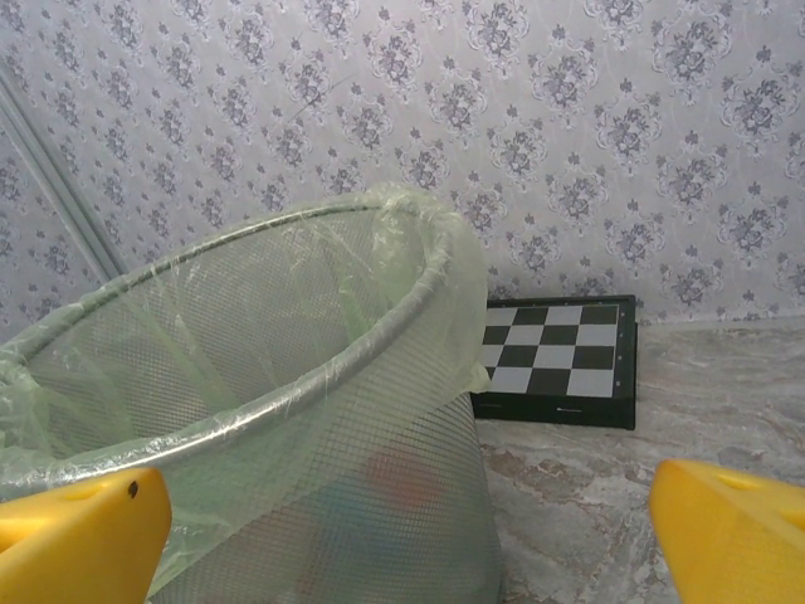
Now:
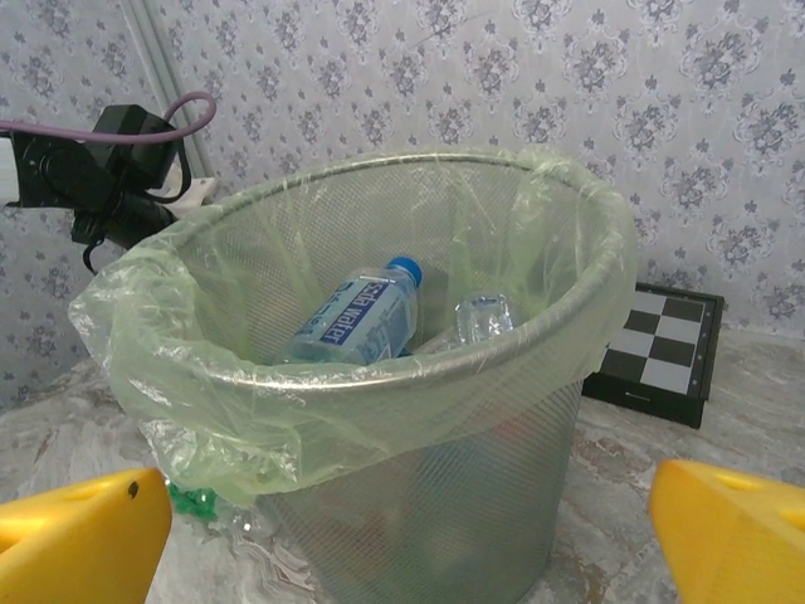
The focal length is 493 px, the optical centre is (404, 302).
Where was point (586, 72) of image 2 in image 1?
[452, 112]
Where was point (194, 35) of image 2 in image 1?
[85, 147]
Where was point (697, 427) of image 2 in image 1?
[632, 428]
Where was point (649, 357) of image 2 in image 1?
[573, 368]
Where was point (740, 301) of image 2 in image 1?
[652, 295]
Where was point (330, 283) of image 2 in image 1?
[226, 360]
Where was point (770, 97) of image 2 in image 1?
[617, 105]
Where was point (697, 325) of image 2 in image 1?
[614, 327]
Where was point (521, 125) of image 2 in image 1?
[407, 171]
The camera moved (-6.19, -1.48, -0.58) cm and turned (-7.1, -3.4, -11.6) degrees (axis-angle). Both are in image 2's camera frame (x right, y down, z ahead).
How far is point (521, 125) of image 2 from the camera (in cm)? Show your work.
In image 1: (407, 171)
Lens distortion: small
Without the rotation = (407, 171) rotated by (7.1, 3.4, 11.6) degrees = (471, 109)
Disparity in x = 471 − 521 = -50 px
Pixels from centre = 471 − 404 = 67 px
Depth = (focal length × move right − pixels from centre × move ahead) / disparity = (493 × (-6.19) − 67 × (-0.58)) / (-50) = (-3051.67 − (-38.86)) / (-50) = -3012.81 / (-50) = 60.3 cm
